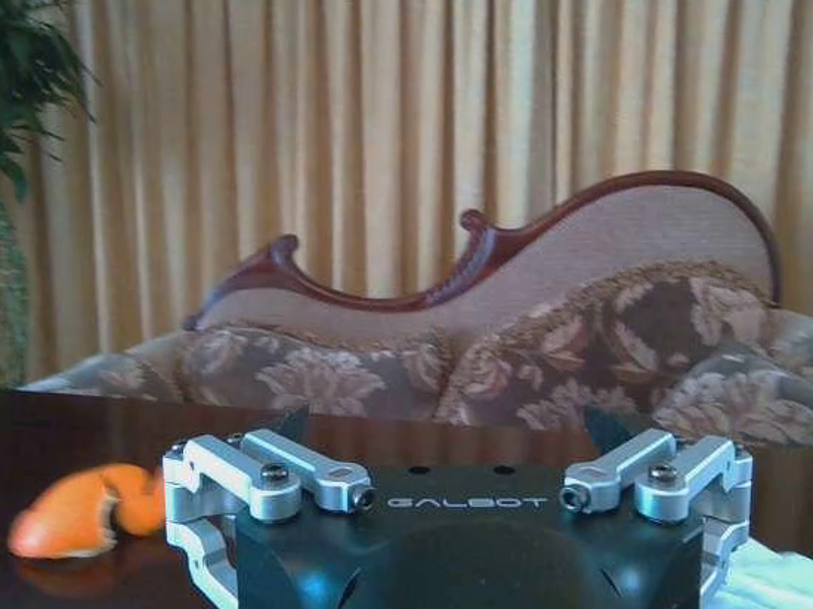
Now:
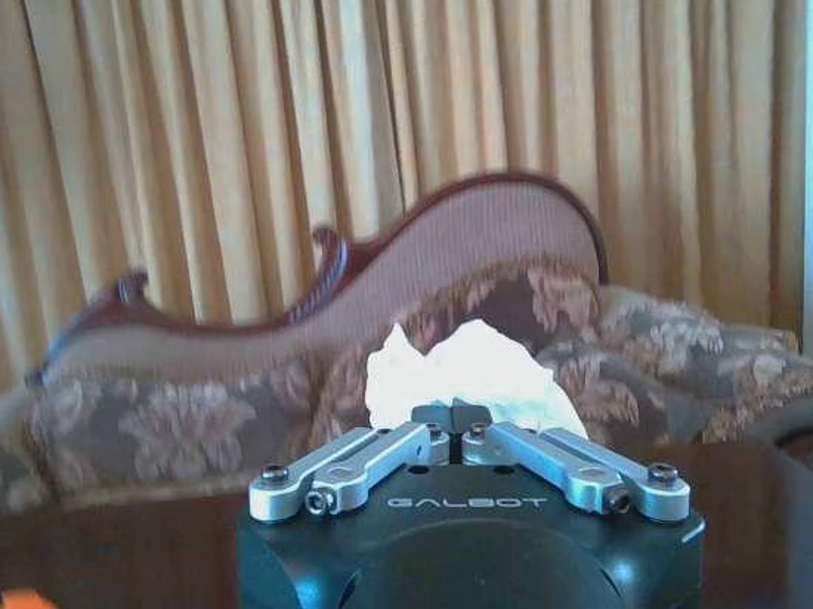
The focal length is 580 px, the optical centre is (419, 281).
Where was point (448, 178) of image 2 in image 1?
[606, 177]
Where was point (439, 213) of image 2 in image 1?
[595, 210]
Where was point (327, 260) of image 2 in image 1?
[471, 246]
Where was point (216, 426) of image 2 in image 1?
[345, 390]
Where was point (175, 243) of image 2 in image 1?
[325, 218]
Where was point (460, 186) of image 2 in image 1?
[620, 185]
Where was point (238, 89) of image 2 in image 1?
[403, 74]
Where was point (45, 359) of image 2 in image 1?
[201, 309]
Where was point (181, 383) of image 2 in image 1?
[317, 346]
